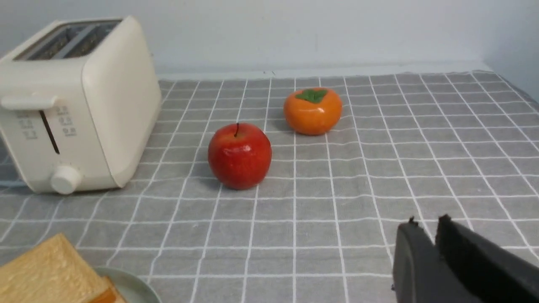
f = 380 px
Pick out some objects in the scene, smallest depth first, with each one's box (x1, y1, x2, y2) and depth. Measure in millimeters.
- toasted bread slice: [0, 234, 116, 303], 354 mm
- white toaster: [0, 16, 162, 194], 409 mm
- red apple: [208, 123, 272, 190], 451 mm
- orange persimmon: [283, 88, 343, 136], 551 mm

